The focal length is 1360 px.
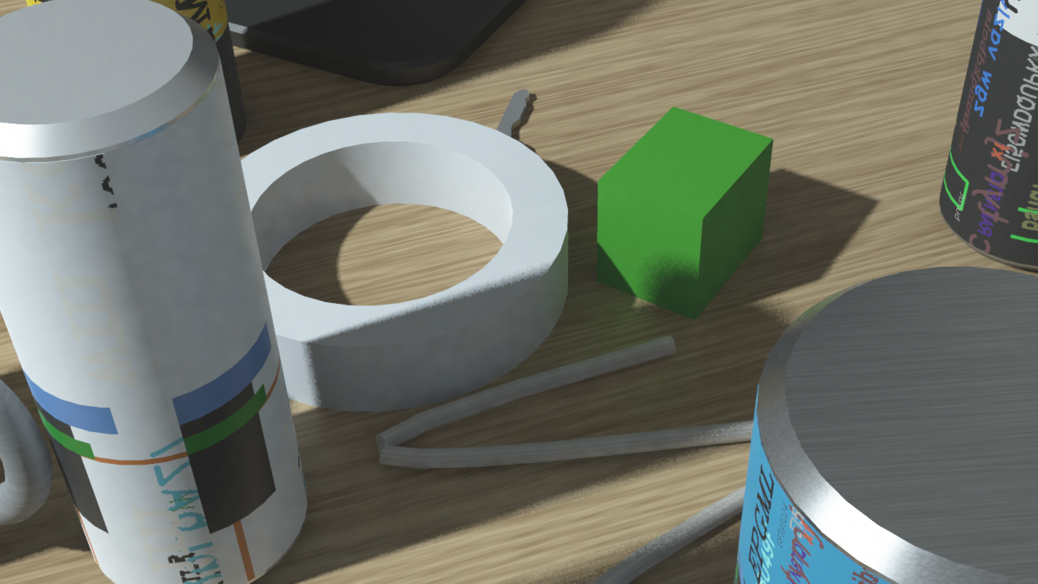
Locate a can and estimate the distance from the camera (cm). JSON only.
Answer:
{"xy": [143, 293], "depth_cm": 25.4}

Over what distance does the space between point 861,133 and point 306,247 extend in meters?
0.188

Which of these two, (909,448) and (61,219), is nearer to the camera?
(909,448)

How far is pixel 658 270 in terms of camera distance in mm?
384

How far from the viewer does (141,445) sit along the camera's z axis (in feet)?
0.913

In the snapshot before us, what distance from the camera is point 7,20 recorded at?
258 mm

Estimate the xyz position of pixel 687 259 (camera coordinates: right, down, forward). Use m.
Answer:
(0.047, -0.009, 0.375)

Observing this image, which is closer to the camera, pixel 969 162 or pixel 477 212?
pixel 969 162

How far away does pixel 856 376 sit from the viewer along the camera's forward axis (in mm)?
214

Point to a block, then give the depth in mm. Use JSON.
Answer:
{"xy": [682, 210], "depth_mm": 365}

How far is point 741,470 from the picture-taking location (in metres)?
0.344

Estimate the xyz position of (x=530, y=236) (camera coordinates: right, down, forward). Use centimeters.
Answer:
(0.3, -1.6, 38.0)

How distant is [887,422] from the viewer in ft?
0.676

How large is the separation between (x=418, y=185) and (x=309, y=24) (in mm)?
108

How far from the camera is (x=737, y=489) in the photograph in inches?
13.37

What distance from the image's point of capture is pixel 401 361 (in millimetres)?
352

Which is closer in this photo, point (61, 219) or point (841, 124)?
point (61, 219)

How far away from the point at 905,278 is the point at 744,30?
292 mm

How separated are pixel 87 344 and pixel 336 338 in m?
0.098
